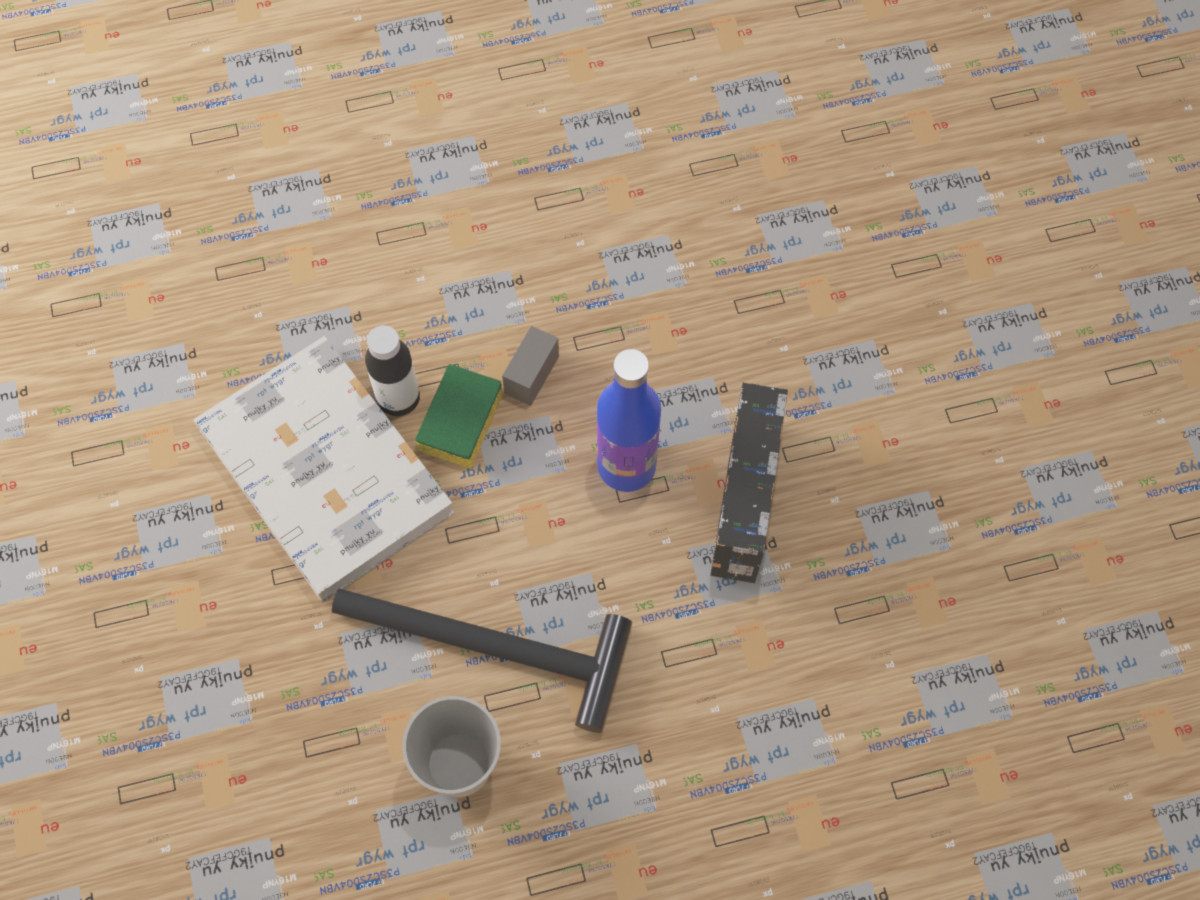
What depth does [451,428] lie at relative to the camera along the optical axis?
1.602 m

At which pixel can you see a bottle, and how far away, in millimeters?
(628, 425), 1468 millimeters

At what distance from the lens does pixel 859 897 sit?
1.454 metres

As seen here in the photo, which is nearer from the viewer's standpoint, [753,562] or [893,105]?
[753,562]

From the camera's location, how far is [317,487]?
1.579 metres

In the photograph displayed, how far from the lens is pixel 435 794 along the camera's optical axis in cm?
149.0

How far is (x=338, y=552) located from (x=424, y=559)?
0.280 ft

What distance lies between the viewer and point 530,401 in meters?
1.633

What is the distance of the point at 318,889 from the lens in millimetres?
1456

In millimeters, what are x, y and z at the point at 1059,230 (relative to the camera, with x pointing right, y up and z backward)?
(496, 237, -1725)

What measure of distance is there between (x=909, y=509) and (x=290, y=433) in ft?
2.048

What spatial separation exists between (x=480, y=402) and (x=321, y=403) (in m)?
0.161

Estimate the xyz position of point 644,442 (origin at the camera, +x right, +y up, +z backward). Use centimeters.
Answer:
(4.2, 0.7, -150.0)

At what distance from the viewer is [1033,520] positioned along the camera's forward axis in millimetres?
1596

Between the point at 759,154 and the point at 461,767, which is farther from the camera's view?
the point at 759,154

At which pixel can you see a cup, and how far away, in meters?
(452, 745), 1.504 meters

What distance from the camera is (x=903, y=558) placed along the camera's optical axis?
5.184ft

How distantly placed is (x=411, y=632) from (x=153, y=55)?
2.478 feet

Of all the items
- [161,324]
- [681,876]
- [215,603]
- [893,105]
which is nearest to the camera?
[681,876]
